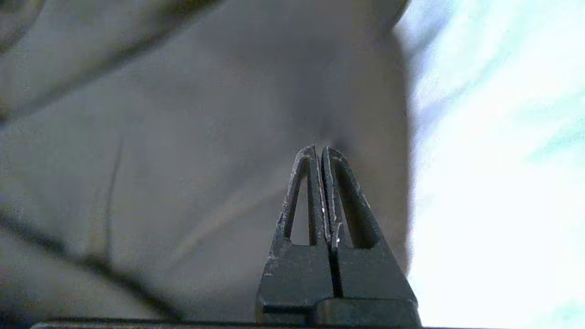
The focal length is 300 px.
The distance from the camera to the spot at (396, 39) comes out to 16.1 centimeters.
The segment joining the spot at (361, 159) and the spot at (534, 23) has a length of 11.4 centimeters.
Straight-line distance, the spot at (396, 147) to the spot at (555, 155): 9.1 centimeters.
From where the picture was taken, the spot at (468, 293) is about 20.0 centimeters away.
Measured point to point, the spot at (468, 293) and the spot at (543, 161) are 9.9 centimeters apart.
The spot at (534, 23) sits 15.3 centimeters from the camera.
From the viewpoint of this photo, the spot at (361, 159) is 17.3 centimeters away.
